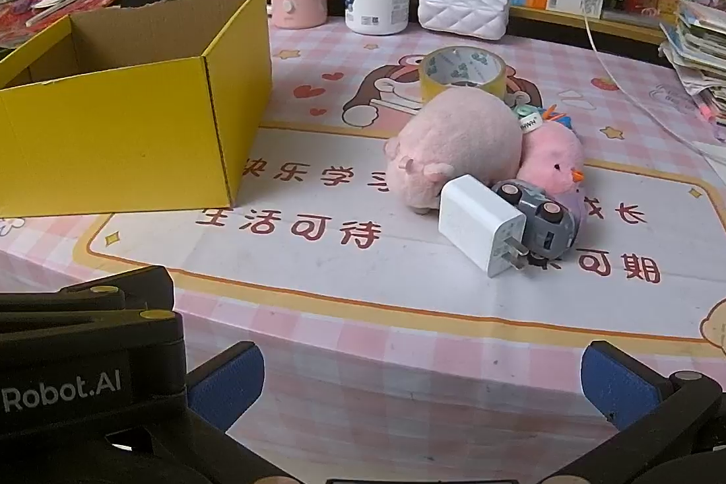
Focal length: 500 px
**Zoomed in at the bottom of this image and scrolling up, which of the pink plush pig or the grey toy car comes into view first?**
The grey toy car

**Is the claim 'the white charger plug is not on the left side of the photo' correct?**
Yes

